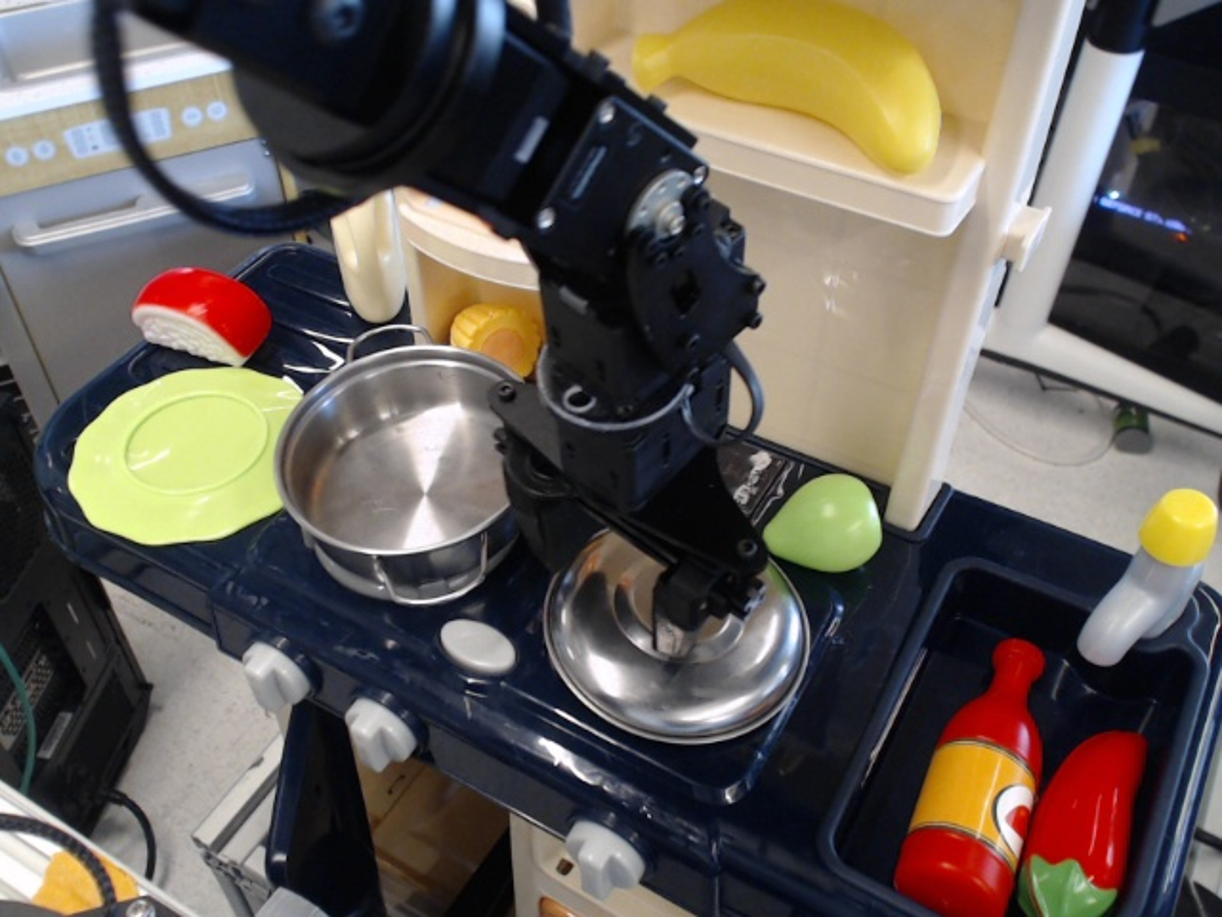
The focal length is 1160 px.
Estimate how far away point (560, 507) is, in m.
0.38
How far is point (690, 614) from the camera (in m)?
0.34
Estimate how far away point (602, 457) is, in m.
0.31
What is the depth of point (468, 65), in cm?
16.8
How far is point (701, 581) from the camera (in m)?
0.33
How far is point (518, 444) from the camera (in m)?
0.36
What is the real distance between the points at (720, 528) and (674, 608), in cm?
3.1
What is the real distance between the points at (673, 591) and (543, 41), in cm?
17.6
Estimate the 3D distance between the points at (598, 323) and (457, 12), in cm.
10.4
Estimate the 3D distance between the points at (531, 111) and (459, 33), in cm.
3.7
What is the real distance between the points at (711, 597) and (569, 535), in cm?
7.7
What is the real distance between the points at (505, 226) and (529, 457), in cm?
15.7
